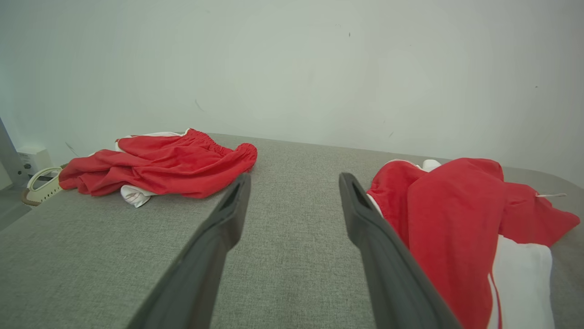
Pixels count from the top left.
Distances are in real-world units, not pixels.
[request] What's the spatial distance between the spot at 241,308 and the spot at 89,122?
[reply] 77.3 centimetres.
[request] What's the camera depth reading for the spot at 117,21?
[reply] 54.6 centimetres.
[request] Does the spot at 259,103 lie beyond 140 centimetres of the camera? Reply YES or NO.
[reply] NO.
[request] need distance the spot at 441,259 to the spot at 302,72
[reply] 50.5 centimetres.
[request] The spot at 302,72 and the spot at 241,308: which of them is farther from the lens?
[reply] The spot at 302,72.
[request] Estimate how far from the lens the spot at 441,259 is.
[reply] 20.2 centimetres.
